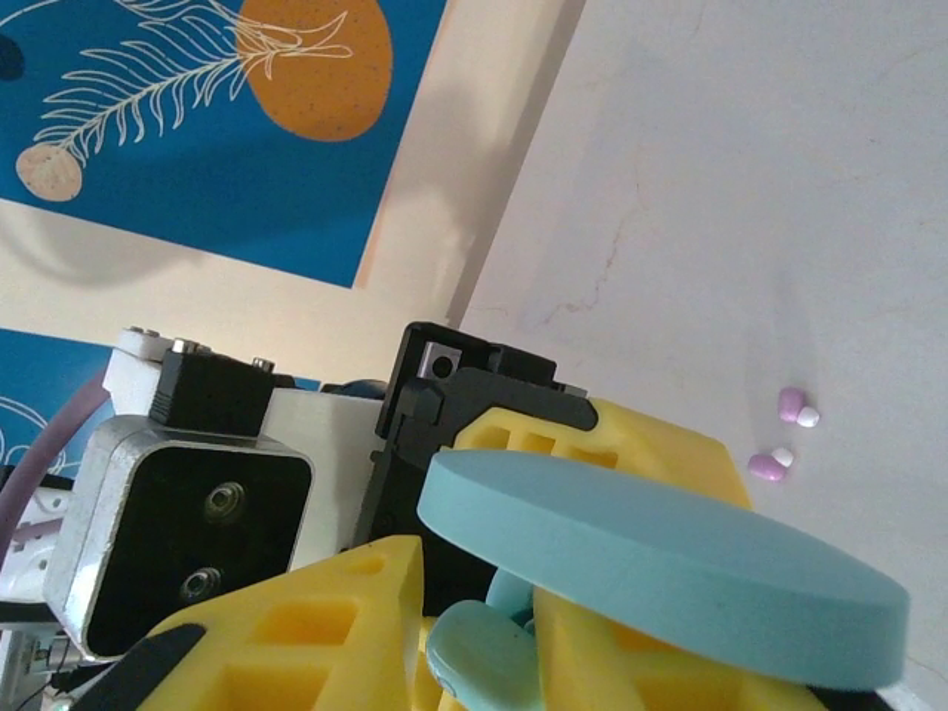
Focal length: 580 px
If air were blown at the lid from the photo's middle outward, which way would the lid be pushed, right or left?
right

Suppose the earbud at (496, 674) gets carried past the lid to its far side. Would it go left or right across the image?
right

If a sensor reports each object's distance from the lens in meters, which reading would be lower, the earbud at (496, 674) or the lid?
the lid

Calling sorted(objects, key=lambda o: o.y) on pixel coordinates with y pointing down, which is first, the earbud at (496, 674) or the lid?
the lid

